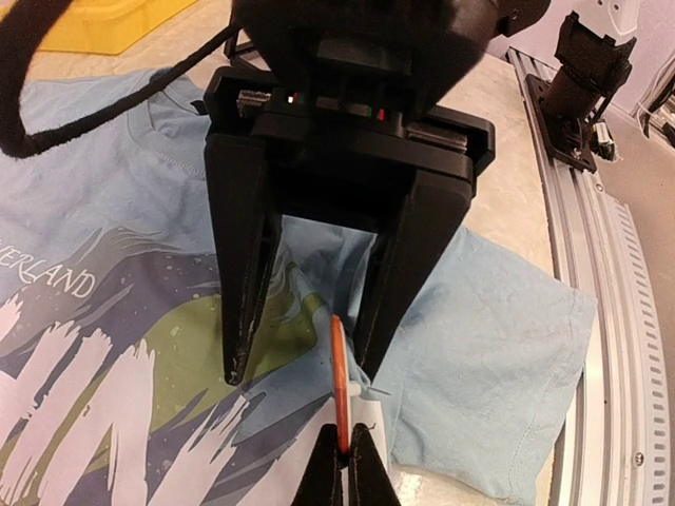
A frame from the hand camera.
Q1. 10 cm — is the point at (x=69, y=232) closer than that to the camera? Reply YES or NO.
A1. NO

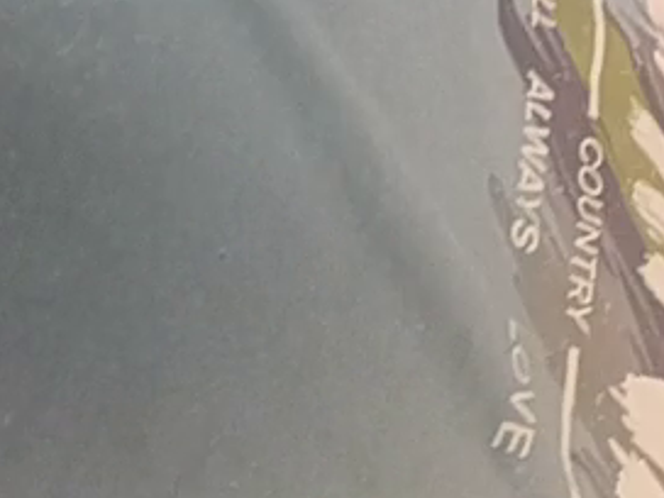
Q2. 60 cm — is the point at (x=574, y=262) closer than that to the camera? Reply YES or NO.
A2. YES

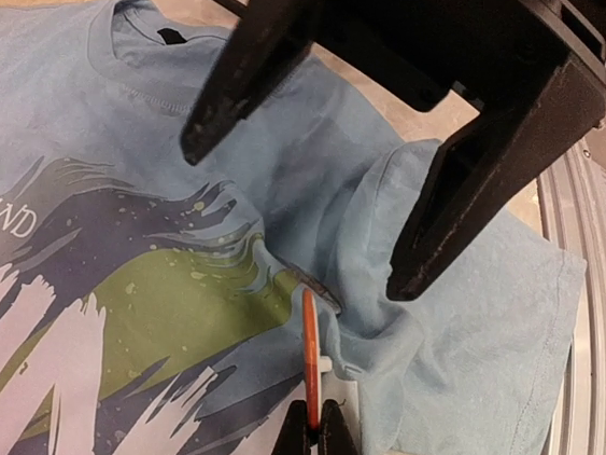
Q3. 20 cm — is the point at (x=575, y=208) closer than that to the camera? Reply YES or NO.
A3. NO

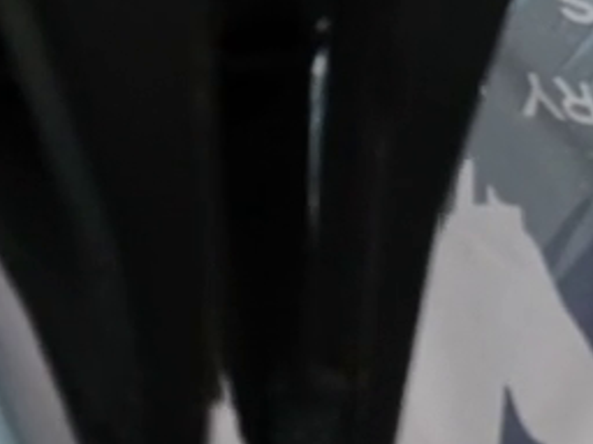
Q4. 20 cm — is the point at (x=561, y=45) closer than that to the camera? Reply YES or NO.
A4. NO

